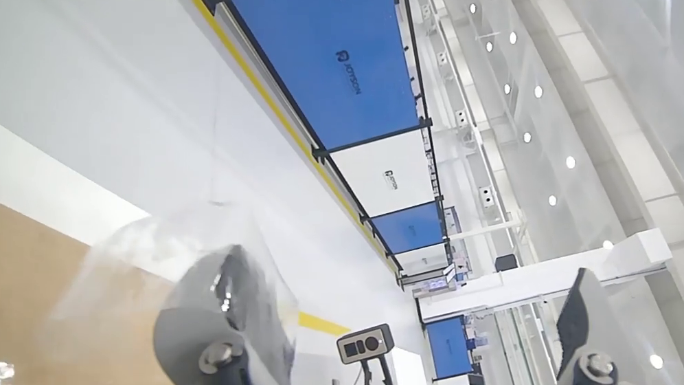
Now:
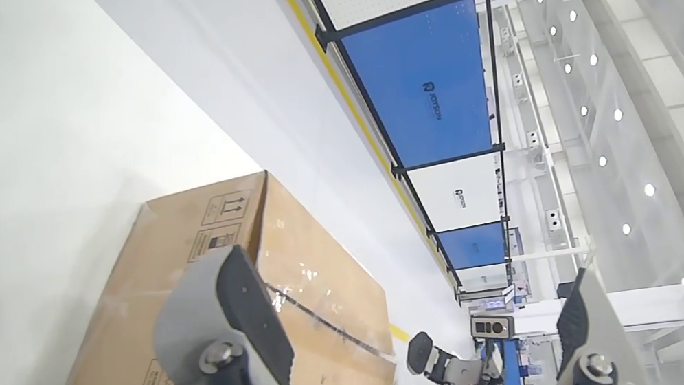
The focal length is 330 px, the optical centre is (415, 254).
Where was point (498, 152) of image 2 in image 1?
[426, 129]
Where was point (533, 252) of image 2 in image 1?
[470, 230]
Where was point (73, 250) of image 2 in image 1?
out of view
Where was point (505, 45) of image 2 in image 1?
[427, 23]
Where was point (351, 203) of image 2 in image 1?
[264, 191]
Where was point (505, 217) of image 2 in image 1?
[440, 197]
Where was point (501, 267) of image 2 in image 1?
[440, 247]
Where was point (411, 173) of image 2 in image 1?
[334, 155]
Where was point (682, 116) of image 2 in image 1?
[596, 90]
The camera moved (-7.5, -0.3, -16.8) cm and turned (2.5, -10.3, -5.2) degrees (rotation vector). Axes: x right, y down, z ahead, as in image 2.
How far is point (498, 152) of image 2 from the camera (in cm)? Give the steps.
Match in image 1: (426, 129)
Lens distortion: small
With the camera's turn undone = (426, 129) rotated by (-2.5, 10.3, 5.2) degrees = (497, 147)
Disparity in y = 147 - 152 = -5 px, too small to triangulate
Depth ≈ 328.5 cm
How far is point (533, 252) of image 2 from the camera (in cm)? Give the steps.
Match in image 1: (470, 230)
Lens distortion: small
With the camera's turn undone = (470, 230) rotated by (-2.5, 10.3, 5.2) degrees = (535, 252)
Disparity in x = 535 - 533 = 2 px, too small to triangulate
Depth ≈ 655.1 cm
